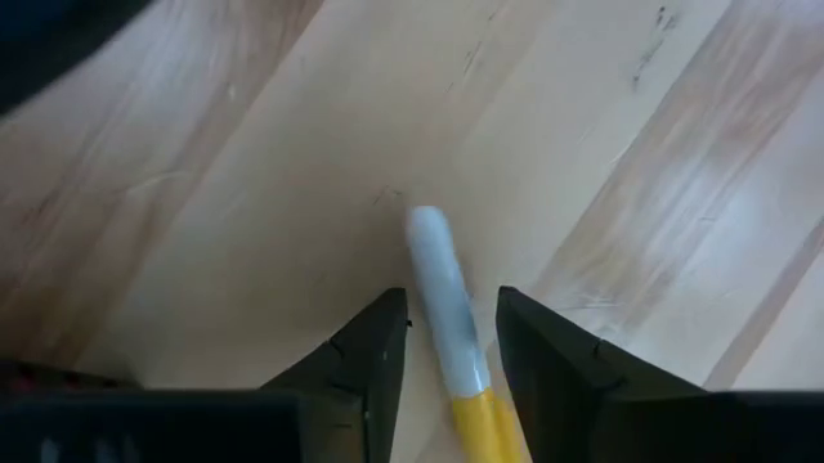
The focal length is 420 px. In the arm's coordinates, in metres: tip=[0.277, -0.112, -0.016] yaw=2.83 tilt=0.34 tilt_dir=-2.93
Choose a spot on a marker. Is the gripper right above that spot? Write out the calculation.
Marker: at (444, 309)
Going straight down, the gripper lands at: (453, 308)
Error right in the picture ≈ -0.005 m
Error up in the picture ≈ 0.003 m
Picture right, in the arm's axes = (cos(yaw), sin(yaw)) = (cos(2.83), sin(2.83)) = (-0.952, 0.307)
Picture up, in the arm's axes = (-sin(yaw), cos(yaw)) = (-0.307, -0.952)
Move = error right × picture right + error up × picture up = -0.005 × (-0.952, 0.307) + 0.003 × (-0.307, -0.952) = (0.004, -0.004) m
Target = tip + move = (0.277, -0.112) + (0.004, -0.004) = (0.281, -0.116) m
Distance to move = √(0.004² + (-0.004)²) = 0.006 m
Lined up (within 0.02 m)? 0.006 < 0.02, so yes
